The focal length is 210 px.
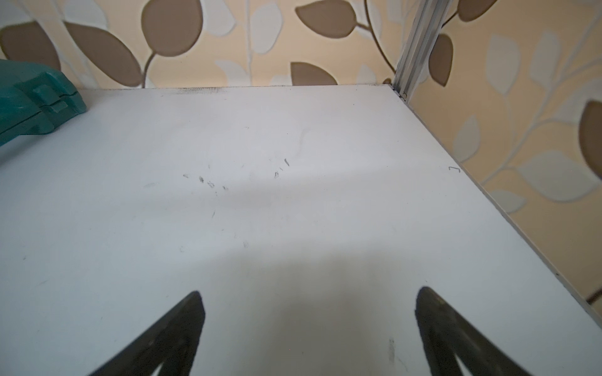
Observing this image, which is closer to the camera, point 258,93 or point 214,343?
point 214,343

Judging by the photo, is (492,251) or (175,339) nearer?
(175,339)

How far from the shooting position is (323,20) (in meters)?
0.388

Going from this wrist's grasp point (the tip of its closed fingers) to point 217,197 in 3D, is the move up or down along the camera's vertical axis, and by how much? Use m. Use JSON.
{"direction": "up", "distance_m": 0.037}

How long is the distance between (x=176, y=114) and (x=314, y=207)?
0.287m

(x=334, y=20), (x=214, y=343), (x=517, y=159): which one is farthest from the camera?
(x=334, y=20)

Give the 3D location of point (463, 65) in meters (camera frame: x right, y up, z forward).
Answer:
(0.239, 0.167, 0.317)

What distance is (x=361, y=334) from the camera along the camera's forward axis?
156 mm

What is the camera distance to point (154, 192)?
0.769ft

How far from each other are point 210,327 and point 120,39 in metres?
0.433

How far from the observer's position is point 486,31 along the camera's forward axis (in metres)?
0.281

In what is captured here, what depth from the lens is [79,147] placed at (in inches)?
10.92

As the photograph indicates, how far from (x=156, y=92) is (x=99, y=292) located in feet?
1.150

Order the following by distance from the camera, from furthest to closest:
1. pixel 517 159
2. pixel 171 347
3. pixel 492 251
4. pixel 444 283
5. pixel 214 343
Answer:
pixel 517 159 → pixel 492 251 → pixel 444 283 → pixel 214 343 → pixel 171 347

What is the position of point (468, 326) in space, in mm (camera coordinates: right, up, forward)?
(57, -46, 73)

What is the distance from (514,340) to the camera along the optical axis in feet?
0.540

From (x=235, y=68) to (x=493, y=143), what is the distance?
1.414 ft

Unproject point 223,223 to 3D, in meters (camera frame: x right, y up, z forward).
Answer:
(-0.083, -0.037, 0.213)

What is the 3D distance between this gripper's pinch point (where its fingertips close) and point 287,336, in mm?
77

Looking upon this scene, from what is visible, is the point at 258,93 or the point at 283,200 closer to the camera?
the point at 283,200

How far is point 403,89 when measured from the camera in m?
0.435

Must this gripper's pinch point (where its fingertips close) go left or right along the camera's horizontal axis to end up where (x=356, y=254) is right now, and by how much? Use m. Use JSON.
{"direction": "right", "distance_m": 0.048}

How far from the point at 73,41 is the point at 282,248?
0.454 m

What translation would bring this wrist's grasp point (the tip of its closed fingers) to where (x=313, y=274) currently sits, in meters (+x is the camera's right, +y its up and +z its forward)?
(0.007, -0.022, 0.088)

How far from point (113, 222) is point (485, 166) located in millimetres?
440

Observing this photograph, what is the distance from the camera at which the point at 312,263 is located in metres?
0.190

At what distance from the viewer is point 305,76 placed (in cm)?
44.6
